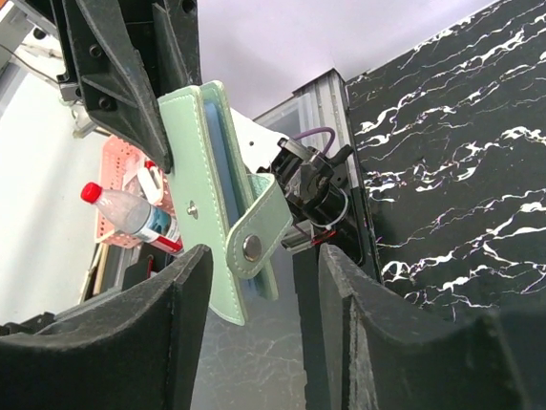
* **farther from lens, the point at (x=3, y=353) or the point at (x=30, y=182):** point at (x=30, y=182)
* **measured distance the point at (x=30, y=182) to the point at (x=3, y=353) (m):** 2.6
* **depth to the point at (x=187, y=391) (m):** 0.1
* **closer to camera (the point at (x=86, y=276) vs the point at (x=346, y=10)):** point at (x=346, y=10)
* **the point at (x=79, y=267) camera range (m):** 2.4
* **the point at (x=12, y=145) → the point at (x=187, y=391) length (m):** 2.6
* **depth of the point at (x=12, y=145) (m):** 2.3
